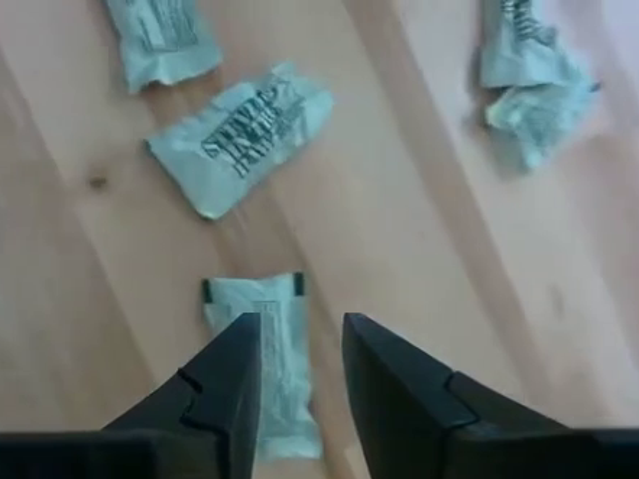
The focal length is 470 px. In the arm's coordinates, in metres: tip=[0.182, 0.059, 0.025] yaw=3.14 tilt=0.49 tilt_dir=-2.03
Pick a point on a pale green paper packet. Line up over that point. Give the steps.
Pale green paper packet: at (220, 151)
Where the gripper would land: (275, 327)
Gap right in the picture ≈ -0.017 m
Gap up in the picture ≈ 0.053 m
Picture right, in the arm's axes = (cos(yaw), sin(yaw)) = (cos(3.14), sin(3.14)) = (-1.000, 0.002)
Picture up, in the arm's axes = (-sin(yaw), cos(yaw)) = (-0.002, -1.000)
Move = gap right × picture right + gap up × picture up = -0.017 × (-1.000, 0.002) + 0.053 × (-0.002, -1.000) = (0.017, -0.053) m
Target = tip + move = (0.182, 0.059) + (0.017, -0.053) = (0.199, 0.006) m
Length of the move = √(0.017² + (-0.053)²) = 0.056 m
Lined up before the move (within 0.02 m)? 0.056 ≥ 0.02, so no
